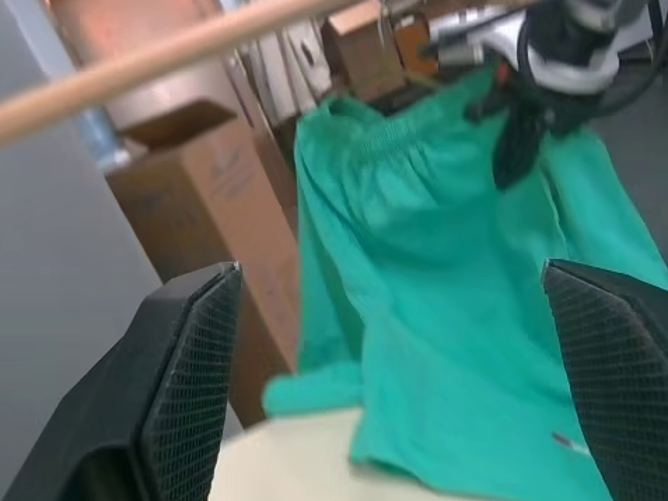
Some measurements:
Depth to the point at [608, 38], please.
A) 63 millimetres B) 109 millimetres C) 191 millimetres D) 333 millimetres
D)
Along the viewing direction, how far away is the wooden rail @ [182, 38]?
A) 432 millimetres B) 248 millimetres C) 752 millimetres
A)
Give me the depth of the point at [643, 329].
A) 73 millimetres B) 28 millimetres C) 118 millimetres D) 45 millimetres
A)
